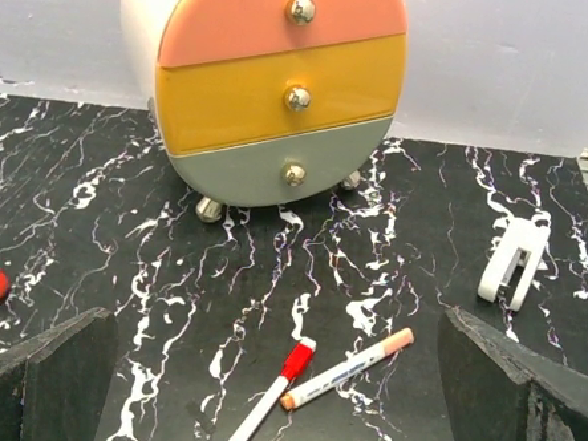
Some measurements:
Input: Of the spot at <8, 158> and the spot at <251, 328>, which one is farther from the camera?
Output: The spot at <8, 158> is further away.
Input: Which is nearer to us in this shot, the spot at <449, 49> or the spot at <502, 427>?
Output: Looks like the spot at <502, 427>.
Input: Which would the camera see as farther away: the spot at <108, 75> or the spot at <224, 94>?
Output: the spot at <108, 75>
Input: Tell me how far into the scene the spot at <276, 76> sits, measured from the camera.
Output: Roughly 0.480 metres.
